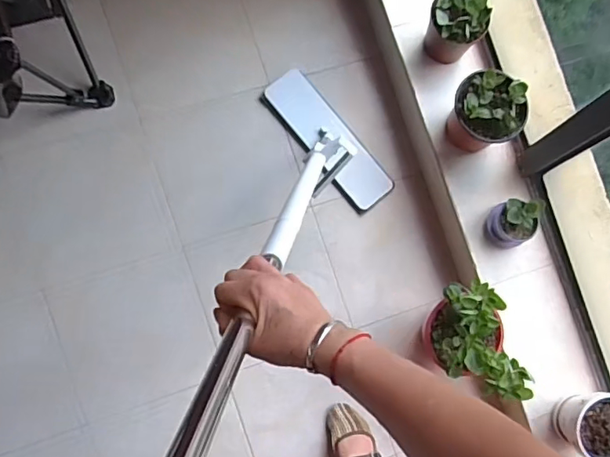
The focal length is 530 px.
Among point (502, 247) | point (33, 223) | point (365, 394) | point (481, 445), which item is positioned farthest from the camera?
point (33, 223)

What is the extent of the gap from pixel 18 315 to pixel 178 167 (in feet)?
1.507

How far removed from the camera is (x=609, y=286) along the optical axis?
3.655 ft

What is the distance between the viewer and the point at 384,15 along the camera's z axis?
1.179 m

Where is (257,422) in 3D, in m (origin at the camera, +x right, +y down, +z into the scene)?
(-0.101, 0.424, 1.135)

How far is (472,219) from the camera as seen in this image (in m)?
1.092

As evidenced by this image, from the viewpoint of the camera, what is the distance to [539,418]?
1025mm

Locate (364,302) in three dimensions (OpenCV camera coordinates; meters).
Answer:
(0.135, 0.166, 1.166)

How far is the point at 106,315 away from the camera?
1.193 meters

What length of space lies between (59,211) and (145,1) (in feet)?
1.661

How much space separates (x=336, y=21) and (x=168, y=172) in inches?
20.75

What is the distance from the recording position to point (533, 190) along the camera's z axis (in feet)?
3.544

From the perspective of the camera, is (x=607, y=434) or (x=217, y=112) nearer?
(x=607, y=434)

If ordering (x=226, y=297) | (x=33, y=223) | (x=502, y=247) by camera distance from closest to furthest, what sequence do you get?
(x=226, y=297) → (x=502, y=247) → (x=33, y=223)

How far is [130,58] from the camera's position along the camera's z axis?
1260 millimetres

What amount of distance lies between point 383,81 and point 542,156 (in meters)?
0.427

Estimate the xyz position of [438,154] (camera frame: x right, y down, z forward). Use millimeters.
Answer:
(288, -156, 1122)

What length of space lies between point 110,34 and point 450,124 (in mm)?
775

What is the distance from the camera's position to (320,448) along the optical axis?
112.5 centimetres

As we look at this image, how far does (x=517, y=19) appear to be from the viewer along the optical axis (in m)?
1.190

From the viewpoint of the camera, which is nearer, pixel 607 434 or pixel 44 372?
pixel 607 434

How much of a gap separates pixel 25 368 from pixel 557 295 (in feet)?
3.740
